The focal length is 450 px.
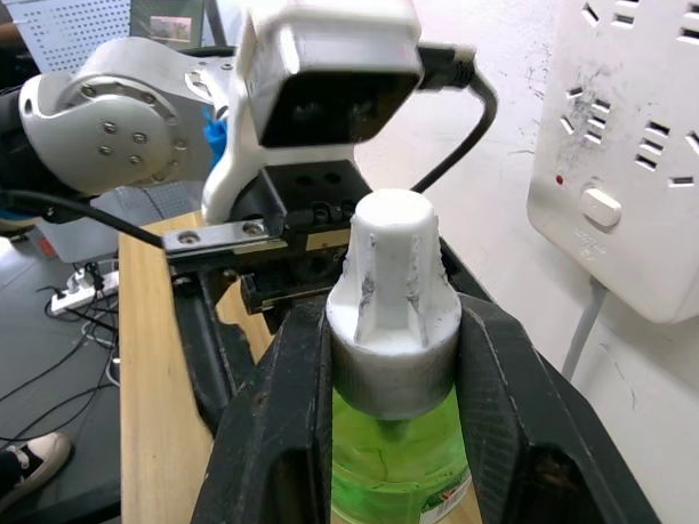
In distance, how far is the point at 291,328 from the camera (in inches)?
3.20

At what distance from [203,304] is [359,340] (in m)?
0.059

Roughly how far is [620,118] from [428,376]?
0.509ft

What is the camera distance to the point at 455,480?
0.341 feet

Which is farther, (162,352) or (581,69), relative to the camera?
(162,352)

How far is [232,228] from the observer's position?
0.443 feet

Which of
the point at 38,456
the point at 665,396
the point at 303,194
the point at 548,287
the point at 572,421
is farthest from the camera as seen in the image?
the point at 38,456

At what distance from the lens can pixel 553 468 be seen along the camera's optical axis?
60 mm

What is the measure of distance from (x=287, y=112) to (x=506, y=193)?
0.733ft

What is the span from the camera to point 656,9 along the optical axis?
152 millimetres

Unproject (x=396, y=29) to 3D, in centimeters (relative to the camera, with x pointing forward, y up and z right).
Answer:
(10.7, 5.6, 1.1)

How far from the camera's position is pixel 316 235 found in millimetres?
141

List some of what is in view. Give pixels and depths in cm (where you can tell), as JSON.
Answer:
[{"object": "green liquid bottle", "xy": [392, 446]}, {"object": "white cap", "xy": [392, 285], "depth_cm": 7.8}]

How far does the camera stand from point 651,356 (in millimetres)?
227

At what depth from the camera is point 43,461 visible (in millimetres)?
1051

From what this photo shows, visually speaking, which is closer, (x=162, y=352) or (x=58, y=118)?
(x=58, y=118)

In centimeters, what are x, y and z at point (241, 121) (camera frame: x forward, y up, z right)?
(13.6, 4.2, -3.3)

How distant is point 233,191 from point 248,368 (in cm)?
7.0
